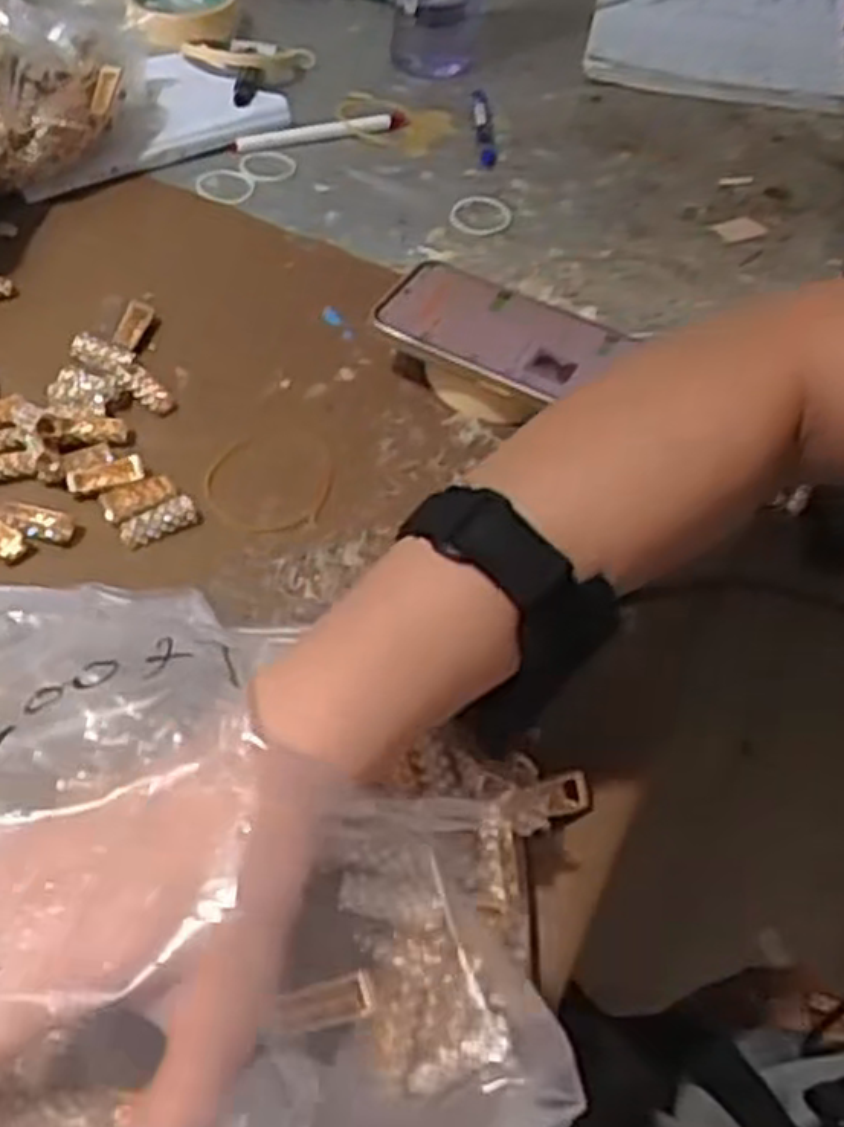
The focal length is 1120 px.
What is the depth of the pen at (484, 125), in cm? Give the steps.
Edges: (478, 89), (489, 169)
Real size parallel to the image plane ~ 6.0 cm
Size in the image = sqrt((489 - 478)**2 + (169 - 89)**2) = 81 px
Depth = focal length * real size / size in the image = 1120 * 6.0 / 81 = 83.0 cm
